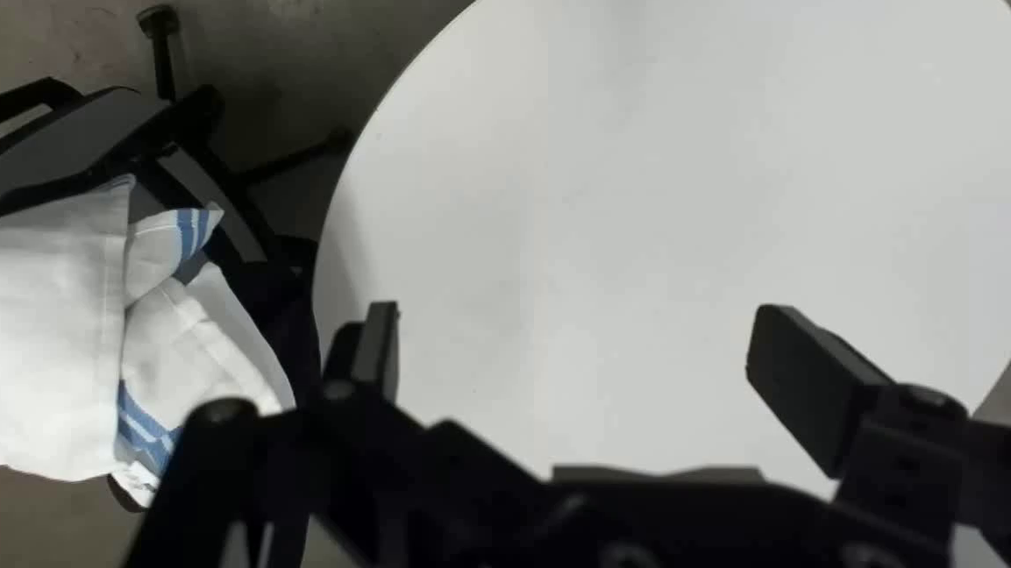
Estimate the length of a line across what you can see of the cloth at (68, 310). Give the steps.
Actual span ≈ 18.1 cm
Opposite edges: (37, 207), (118, 471)
Span in pixels = sqrt((118 - 37)^2 + (471 - 207)^2) = 276 px
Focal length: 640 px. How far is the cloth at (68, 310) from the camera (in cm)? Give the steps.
Depth = focal length * actual span / span in pixels = 640 * 18.1 / 276 = 42.0 cm
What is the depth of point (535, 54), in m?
0.63
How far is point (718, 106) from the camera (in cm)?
67.2
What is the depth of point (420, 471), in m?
0.09
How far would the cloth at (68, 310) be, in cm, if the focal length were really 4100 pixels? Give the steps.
Depth = focal length * actual span / span in pixels = 4100 * 18.1 / 276 = 268.9 cm
